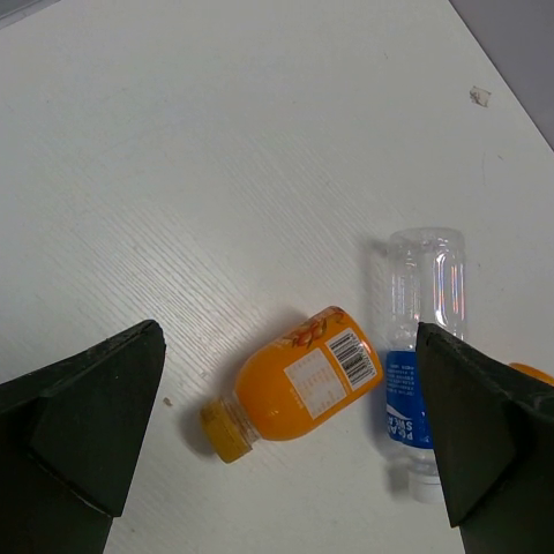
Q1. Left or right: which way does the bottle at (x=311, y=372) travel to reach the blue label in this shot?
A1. right

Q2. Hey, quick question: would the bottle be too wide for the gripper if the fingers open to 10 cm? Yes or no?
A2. no

